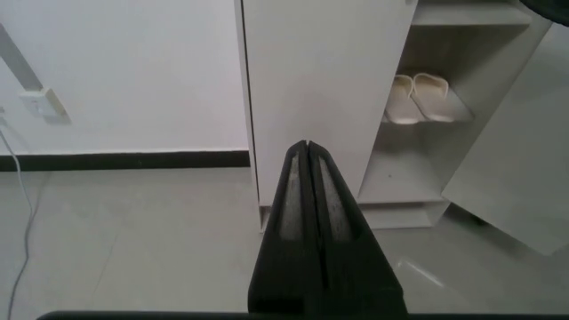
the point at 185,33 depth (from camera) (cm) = 69.9
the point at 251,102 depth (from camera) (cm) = 50.1
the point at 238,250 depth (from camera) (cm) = 82.1
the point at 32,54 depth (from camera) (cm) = 72.3
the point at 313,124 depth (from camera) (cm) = 55.2
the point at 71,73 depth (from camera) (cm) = 76.1
